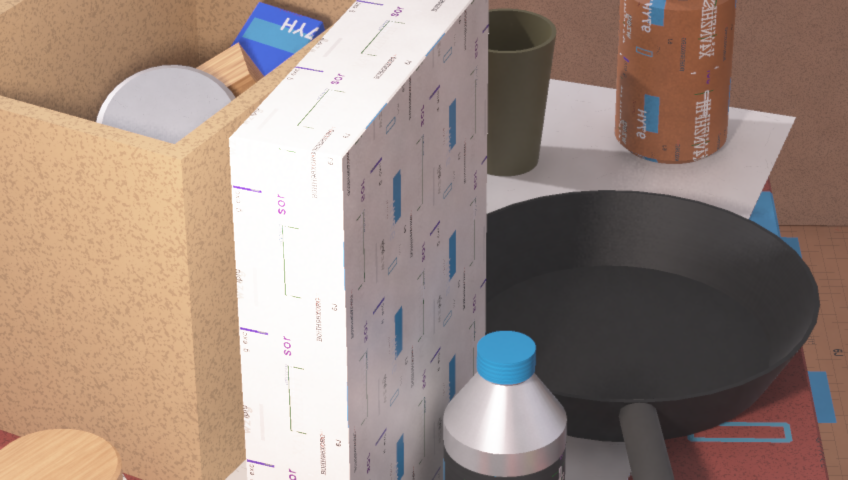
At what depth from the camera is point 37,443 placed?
1.244 metres

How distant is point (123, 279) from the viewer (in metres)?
1.309

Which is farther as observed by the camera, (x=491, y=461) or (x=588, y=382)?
(x=588, y=382)

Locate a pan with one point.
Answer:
(646, 311)

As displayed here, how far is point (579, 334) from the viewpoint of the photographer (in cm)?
149.6

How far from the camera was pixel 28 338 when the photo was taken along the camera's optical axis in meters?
1.370

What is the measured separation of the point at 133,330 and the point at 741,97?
1.824m

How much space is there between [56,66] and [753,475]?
1.577 ft

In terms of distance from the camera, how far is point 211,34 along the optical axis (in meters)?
1.584

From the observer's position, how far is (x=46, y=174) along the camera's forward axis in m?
1.301

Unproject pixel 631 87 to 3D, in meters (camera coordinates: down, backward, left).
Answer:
(-0.105, -1.667, -0.143)

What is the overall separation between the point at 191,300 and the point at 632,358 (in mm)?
313

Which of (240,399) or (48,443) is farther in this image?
(240,399)

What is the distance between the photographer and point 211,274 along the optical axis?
4.279 feet

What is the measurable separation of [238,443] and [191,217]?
170 millimetres

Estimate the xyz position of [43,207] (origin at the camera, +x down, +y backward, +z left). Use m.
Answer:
(-0.018, -1.314, 0.207)

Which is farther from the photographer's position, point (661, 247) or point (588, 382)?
point (661, 247)

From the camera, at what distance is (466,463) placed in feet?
4.068
